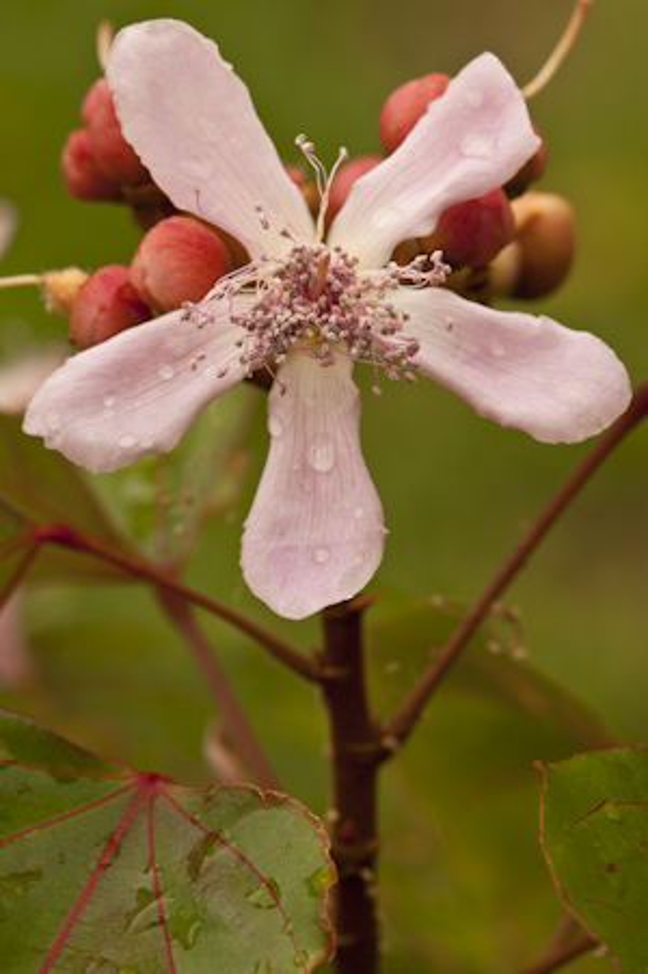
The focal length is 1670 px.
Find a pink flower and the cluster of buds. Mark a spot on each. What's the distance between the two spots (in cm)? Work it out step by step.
Pink flower: at (316, 309), depth ≈ 14.8 cm
Cluster of buds: at (478, 225), depth ≈ 14.2 cm
Offset in the image plane ≈ 1.5 cm
Depth offset = 14.8 − 14.2 = 0.6 cm
Straight-line distance = √(offset in the image plane² + depth offset²) = √(1.5² + 0.6²) = 1.6 cm
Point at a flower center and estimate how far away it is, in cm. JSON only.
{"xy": [320, 309], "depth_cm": 14.8}
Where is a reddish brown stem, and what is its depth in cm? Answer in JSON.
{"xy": [180, 590], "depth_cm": 15.3}
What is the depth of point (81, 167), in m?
0.156
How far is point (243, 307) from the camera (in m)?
0.148
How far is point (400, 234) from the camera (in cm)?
14.7
